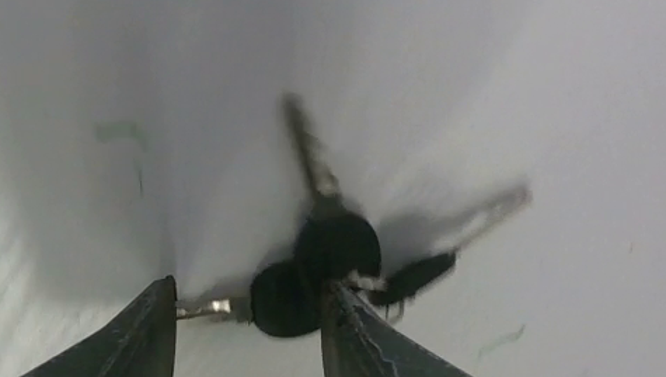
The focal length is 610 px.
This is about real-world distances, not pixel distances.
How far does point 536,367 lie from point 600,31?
110 mm

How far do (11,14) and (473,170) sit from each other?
0.382ft

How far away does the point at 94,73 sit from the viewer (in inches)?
4.80

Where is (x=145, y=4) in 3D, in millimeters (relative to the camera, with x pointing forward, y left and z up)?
(121, 38, 37)

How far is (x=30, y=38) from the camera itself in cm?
11.5

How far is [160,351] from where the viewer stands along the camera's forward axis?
0.11 m

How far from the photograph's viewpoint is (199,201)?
14.2 centimetres

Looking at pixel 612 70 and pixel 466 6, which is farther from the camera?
pixel 612 70

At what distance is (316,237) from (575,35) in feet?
0.27

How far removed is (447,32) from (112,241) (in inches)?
3.65

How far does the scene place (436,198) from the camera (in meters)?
0.17

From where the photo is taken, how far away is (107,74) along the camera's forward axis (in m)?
0.12

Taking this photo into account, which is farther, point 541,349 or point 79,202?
point 541,349

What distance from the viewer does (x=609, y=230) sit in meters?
0.19

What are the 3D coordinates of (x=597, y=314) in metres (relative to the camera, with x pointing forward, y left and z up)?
(0.209, -0.086, -0.042)

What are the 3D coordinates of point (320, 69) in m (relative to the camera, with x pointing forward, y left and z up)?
(0.140, 0.003, 0.027)

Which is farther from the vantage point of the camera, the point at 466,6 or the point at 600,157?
the point at 600,157

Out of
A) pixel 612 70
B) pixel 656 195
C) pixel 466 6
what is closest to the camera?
pixel 466 6

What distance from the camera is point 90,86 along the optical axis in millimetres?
122

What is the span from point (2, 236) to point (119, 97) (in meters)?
0.04

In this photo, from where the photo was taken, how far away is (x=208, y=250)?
148 millimetres

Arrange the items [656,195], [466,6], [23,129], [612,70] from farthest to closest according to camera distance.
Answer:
1. [656,195]
2. [612,70]
3. [466,6]
4. [23,129]

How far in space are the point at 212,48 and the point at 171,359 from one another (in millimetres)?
68
